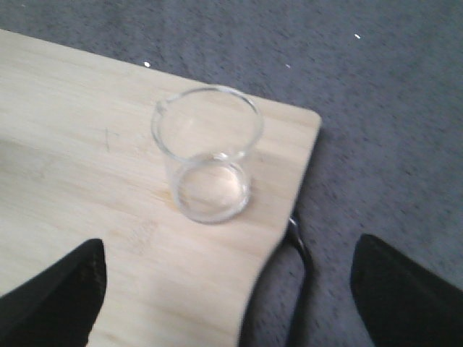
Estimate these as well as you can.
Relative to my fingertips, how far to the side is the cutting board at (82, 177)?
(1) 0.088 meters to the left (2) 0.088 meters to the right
(1) 0.088 meters to the left
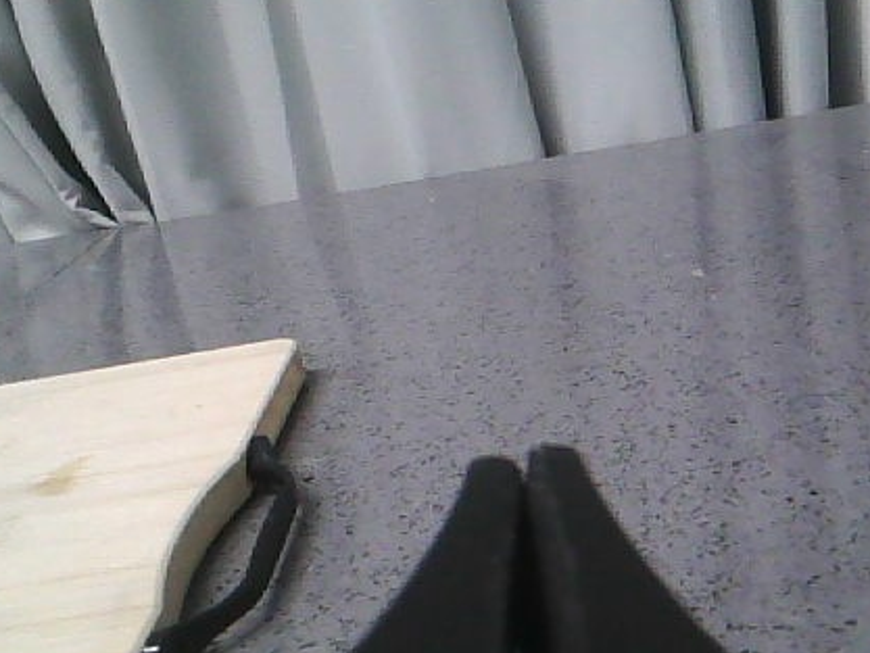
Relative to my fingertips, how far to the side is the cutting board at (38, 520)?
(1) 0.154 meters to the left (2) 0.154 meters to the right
(1) 0.154 meters to the left
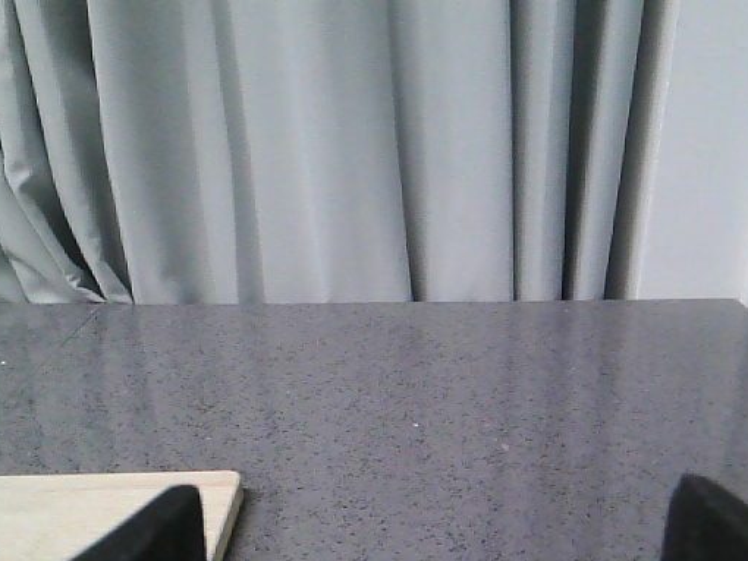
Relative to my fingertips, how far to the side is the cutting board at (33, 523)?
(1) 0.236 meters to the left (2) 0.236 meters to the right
(1) 0.236 meters to the left
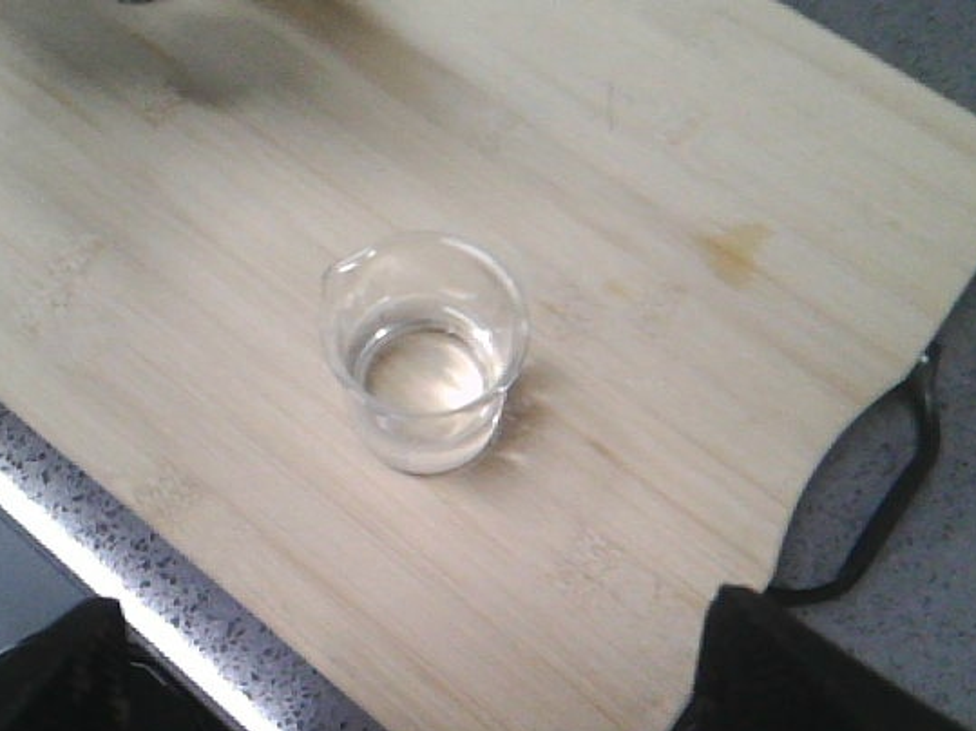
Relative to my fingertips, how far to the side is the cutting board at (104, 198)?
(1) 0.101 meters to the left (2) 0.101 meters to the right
(1) 0.101 meters to the left
